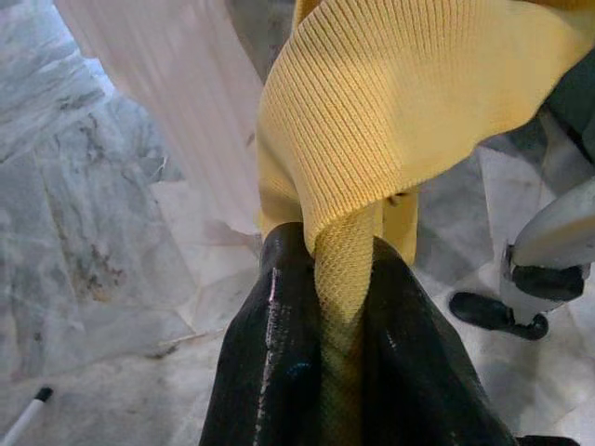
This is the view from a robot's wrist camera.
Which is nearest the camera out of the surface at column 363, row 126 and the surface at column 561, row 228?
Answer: The surface at column 363, row 126.
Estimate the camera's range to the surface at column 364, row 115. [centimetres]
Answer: Roughly 6.6 centimeters.
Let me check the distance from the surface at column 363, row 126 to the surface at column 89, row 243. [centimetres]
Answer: Roughly 112.8 centimeters.
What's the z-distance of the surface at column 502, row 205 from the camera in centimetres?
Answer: Roughly 88.9 centimeters.
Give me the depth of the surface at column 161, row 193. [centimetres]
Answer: Roughly 105.7 centimeters.
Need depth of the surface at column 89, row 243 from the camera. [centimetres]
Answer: Roughly 102.6 centimeters.
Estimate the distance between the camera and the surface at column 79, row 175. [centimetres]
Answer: Roughly 114.4 centimeters.
